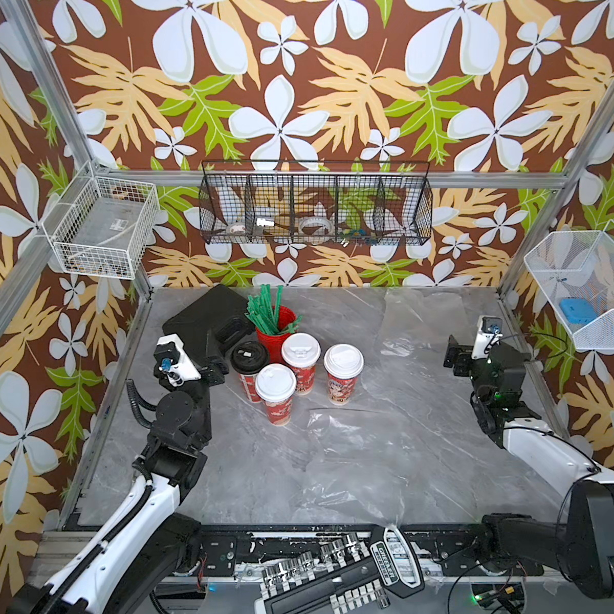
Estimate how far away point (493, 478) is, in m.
0.862
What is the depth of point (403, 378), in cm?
102.9
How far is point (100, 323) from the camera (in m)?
1.006
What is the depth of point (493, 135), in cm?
88.0
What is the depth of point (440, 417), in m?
0.956
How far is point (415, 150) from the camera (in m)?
0.907
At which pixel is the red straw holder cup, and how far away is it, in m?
(285, 315), 0.988 m
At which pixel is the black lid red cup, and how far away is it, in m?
(247, 357), 0.849 m
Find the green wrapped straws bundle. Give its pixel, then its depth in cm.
(265, 315), 97.0 cm
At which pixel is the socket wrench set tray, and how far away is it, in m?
(346, 575), 0.727 m
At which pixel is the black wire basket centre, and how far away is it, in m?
(344, 201), 0.977 m
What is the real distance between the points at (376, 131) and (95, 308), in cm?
83.5
